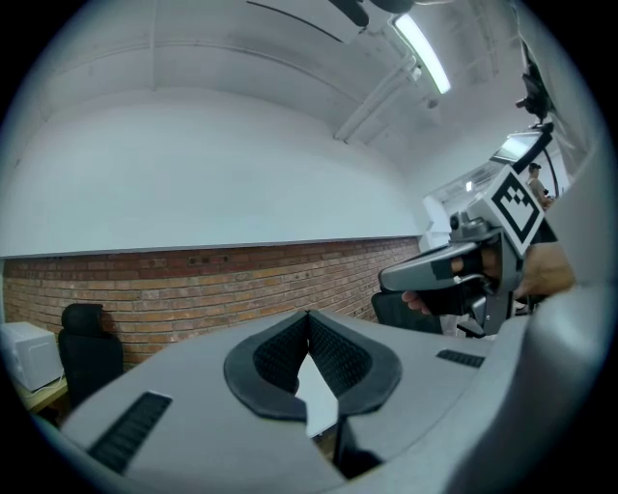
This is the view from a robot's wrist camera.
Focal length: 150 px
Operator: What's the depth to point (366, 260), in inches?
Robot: 58 in.
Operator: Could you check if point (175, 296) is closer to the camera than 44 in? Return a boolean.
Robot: True
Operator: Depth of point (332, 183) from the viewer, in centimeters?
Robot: 131 cm.
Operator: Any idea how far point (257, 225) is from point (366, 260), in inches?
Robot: 46 in.
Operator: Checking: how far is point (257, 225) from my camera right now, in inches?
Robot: 32 in.
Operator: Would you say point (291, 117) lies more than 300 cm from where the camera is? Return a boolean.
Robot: False
